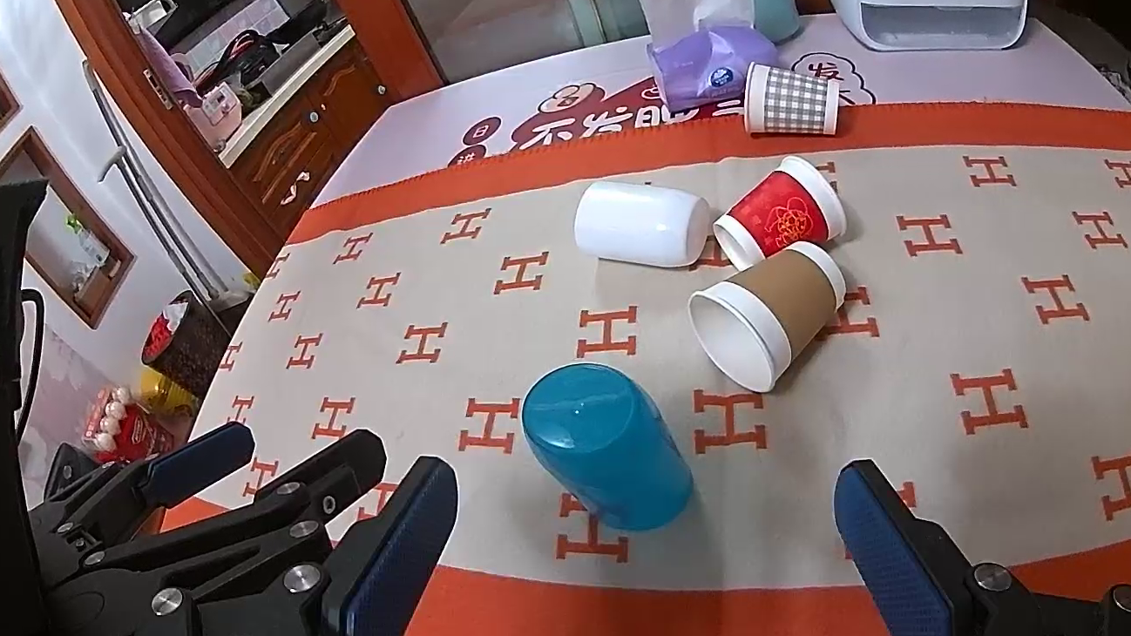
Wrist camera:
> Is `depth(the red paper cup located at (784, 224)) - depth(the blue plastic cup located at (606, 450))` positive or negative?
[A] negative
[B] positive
[B]
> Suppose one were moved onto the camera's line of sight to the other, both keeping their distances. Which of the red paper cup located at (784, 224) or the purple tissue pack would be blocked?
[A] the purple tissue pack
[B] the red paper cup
[A]
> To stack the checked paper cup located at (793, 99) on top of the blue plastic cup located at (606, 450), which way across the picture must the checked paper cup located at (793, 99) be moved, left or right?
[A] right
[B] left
[B]
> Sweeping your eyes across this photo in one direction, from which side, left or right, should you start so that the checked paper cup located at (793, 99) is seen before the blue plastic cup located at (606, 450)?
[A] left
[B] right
[B]
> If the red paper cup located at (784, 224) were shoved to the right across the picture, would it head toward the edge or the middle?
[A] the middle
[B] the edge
[B]
